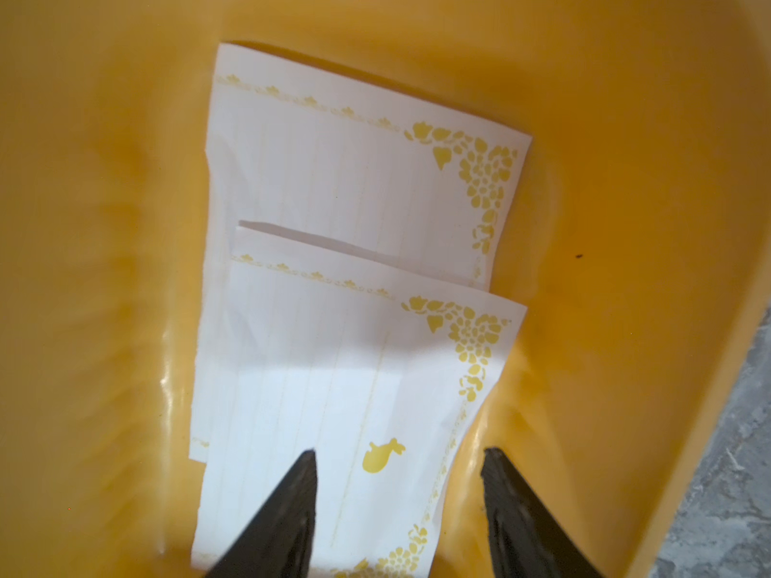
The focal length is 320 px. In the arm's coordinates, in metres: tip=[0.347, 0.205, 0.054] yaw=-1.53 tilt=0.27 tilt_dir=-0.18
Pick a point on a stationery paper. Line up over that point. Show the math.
Stationery paper: at (366, 352)
Spot straight below the gripper: (402, 407)
Gap right in the image ≈ -0.013 m
Gap up in the image ≈ 0.022 m
Image right, in the arm's axes = (cos(yaw), sin(yaw)) = (cos(-1.53), sin(-1.53)) = (0.041, -0.999)
Image up, in the arm's axes = (-sin(yaw), cos(yaw)) = (0.999, 0.041)
Move = gap right × image right + gap up × image up = -0.013 × (0.041, -0.999) + 0.022 × (0.999, 0.041) = (0.021, 0.014) m
Target = tip + move = (0.347, 0.205) + (0.021, 0.014) = (0.368, 0.219) m
Distance to move = √(0.021² + 0.014²) = 0.025 m
Already lined up (within 0.02 m)? 0.025 ≥ 0.02, so no
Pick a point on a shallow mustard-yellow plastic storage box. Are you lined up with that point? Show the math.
Shallow mustard-yellow plastic storage box: at (52, 508)
Spot straight below the gripper: (402, 407)
Gap right in the image ≈ -0.106 m
Gap up in the image ≈ -0.013 m
Image right, in the arm's axes = (cos(yaw), sin(yaw)) = (cos(-1.53), sin(-1.53)) = (0.041, -0.999)
Image up, in the arm's axes = (-sin(yaw), cos(yaw)) = (0.999, 0.041)
Move = gap right × image right + gap up × image up = -0.106 × (0.041, -0.999) + (-0.013) × (0.999, 0.041) = (-0.017, 0.105) m
Target = tip + move = (0.347, 0.205) + (-0.017, 0.105) = (0.330, 0.310) m
Distance to move = √((-0.017)² + 0.105²) = 0.106 m
Lined up (within 0.02 m)? 0.106 ≥ 0.02, so no
